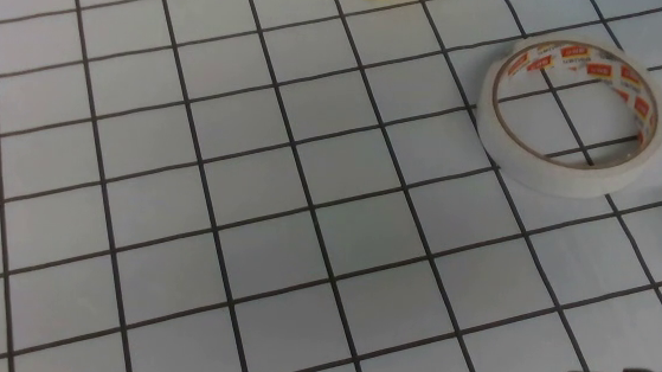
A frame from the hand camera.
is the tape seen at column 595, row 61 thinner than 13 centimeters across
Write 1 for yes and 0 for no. 1
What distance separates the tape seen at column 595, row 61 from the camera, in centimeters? Maybe 41.2 centimeters.
